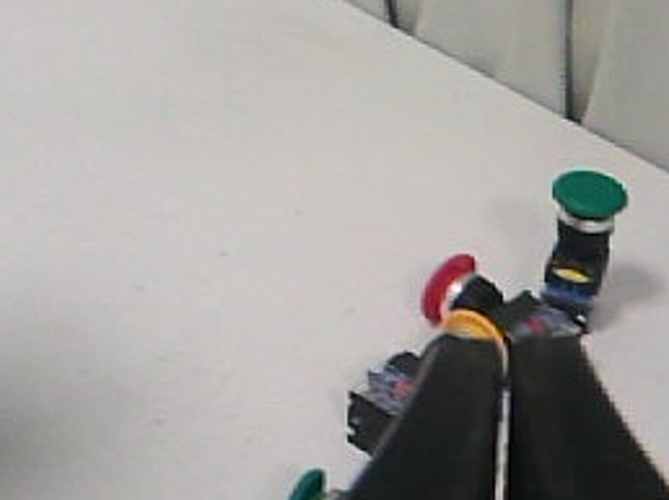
- What's the depth to point (296, 431) in centimetres?
- about 58.1 centimeters
- Which of the two, point (512, 413) or point (641, 6), is further from the camera?
- point (641, 6)
- Camera-to-point (237, 436) range in centimetres?
- about 57.9 centimeters
- Estimate, in the real 3D scene, the distance from point (237, 436) to point (641, 6). Measure in centimetres.
- about 34.6 centimeters
- Is point (47, 102) less than 54 centimeters out from the lens?
- no
- Report the depth value at point (621, 317). Measure in centimetres.
- about 65.4 centimeters
